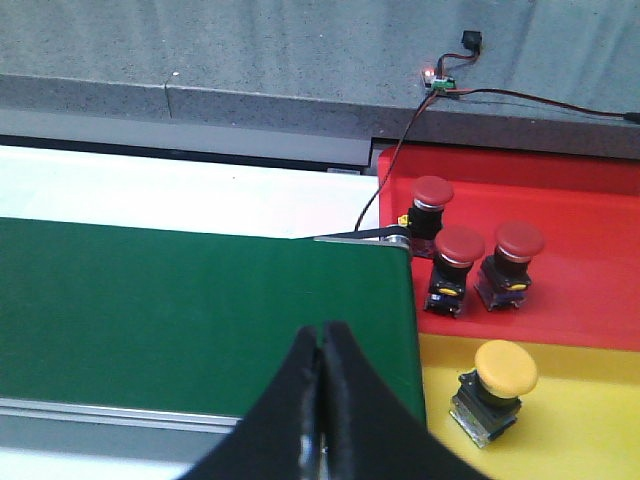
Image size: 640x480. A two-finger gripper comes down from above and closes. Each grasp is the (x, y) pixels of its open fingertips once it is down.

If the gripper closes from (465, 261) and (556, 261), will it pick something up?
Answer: No

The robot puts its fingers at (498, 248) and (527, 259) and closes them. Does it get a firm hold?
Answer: No

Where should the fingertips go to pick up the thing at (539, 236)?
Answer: [[476, 239], [546, 286]]

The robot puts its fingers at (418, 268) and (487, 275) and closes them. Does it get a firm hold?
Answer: Yes

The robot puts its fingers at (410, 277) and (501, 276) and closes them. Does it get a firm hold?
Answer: No

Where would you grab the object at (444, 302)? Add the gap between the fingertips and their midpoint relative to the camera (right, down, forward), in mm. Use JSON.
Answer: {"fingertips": [[416, 256], [489, 280]], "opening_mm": 60, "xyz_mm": [111, 32, 403]}

